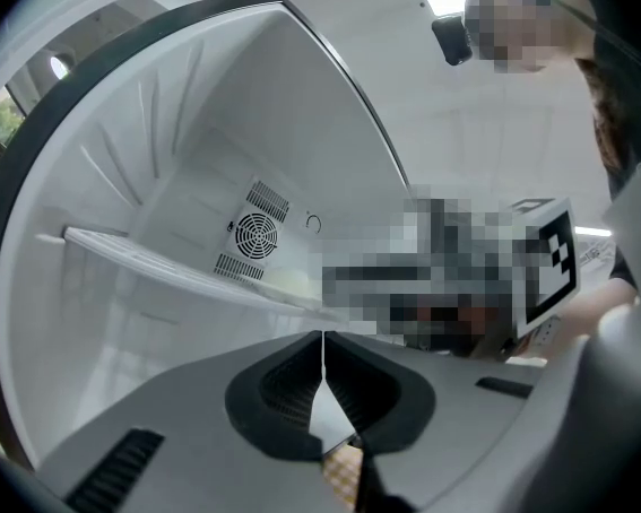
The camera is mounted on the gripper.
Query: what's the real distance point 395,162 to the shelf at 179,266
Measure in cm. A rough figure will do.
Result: 35
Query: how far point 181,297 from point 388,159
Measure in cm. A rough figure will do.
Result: 37
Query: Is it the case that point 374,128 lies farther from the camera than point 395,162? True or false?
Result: False
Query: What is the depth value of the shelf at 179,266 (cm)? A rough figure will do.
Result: 20
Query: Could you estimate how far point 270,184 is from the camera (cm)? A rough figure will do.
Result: 31
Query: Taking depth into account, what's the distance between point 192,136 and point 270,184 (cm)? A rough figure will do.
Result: 16
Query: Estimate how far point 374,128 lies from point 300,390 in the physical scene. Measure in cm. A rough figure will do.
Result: 27
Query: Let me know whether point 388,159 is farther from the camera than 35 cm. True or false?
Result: False
